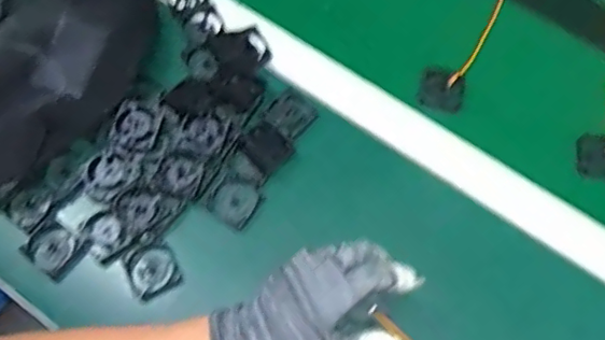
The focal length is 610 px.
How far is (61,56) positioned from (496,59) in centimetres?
47.1

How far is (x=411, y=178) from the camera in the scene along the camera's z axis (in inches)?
22.18

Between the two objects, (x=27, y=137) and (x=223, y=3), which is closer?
(x=27, y=137)

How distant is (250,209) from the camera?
530 millimetres

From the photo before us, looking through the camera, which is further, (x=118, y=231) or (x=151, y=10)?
(x=151, y=10)

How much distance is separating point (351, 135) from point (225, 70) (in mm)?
133

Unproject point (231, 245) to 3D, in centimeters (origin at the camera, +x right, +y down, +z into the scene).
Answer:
(-6.4, 6.9, 55.4)

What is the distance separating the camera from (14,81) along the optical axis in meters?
0.516

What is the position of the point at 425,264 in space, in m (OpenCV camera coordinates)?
(0.114, 0.087, 0.565)

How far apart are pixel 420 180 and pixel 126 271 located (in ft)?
0.895

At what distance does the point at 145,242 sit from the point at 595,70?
0.507 meters

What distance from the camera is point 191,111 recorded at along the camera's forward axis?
548mm

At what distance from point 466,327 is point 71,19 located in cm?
44.5

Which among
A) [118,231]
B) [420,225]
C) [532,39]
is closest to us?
[118,231]

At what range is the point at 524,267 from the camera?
0.542m

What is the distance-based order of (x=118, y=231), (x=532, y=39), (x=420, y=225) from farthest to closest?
(x=532, y=39) → (x=420, y=225) → (x=118, y=231)

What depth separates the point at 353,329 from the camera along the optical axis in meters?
0.445

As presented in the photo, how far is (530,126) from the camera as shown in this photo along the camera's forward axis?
0.700 meters

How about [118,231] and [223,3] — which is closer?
[118,231]

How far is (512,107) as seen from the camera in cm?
70.6

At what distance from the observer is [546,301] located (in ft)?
1.741

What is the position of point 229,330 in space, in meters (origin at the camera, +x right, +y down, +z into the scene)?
(-0.052, 0.115, 0.436)
